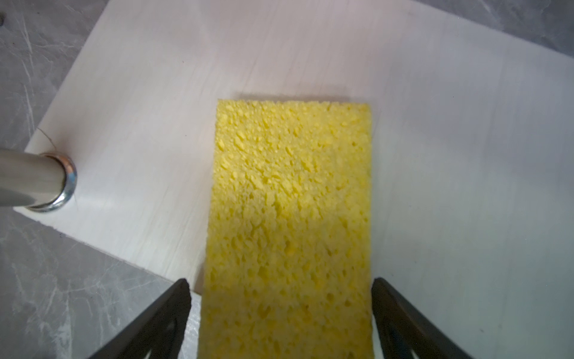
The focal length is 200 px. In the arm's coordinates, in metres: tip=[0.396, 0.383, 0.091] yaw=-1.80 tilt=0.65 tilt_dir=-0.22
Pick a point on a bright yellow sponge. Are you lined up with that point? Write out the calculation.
Bright yellow sponge: pixel (285, 303)
Where the gripper would land if lowered straight down: (282, 290)
Gap right in the picture ≈ 0.002 m
Gap up in the picture ≈ -0.001 m
Picture right, in the arm's axes = (cos(yaw), sin(yaw)) = (cos(-1.80), sin(-1.80)) = (-0.227, -0.974)
Picture up, in the arm's axes = (-sin(yaw), cos(yaw)) = (0.974, -0.227)
Move = gap right · picture right + gap up · picture up = 0.002 · (-0.227, -0.974) + (-0.001) · (0.974, -0.227) = (-0.001, -0.002) m
Goal = tip + move = (0.396, 0.383) + (-0.001, -0.002) = (0.395, 0.381) m
Length of the move = √((-0.001)² + (-0.002)²) = 0.002 m
Lined up (within 0.02 m)? 0.002 < 0.02, so yes
